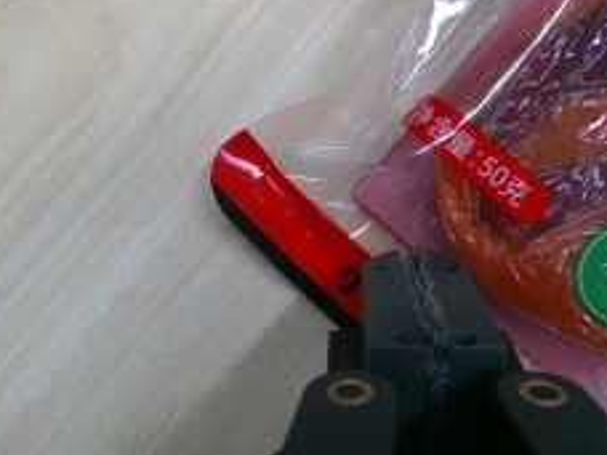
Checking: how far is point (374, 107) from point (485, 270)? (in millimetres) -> 49 millimetres
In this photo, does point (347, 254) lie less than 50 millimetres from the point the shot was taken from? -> No
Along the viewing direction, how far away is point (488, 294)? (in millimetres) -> 94 millimetres
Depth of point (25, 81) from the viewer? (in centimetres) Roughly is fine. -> 13 centimetres
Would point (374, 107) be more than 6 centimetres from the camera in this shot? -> Yes
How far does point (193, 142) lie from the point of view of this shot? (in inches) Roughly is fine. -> 5 inches
